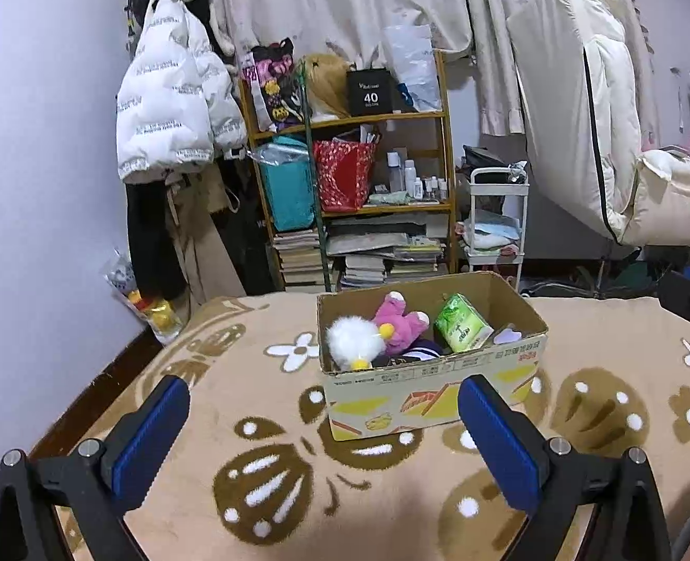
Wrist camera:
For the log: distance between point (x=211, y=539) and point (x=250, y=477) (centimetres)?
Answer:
8.7
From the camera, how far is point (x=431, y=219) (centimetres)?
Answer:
117.7
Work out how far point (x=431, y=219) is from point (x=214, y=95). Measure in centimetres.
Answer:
88.2
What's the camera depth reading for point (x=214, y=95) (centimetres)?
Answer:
83.6
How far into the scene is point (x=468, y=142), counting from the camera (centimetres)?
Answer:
119.3
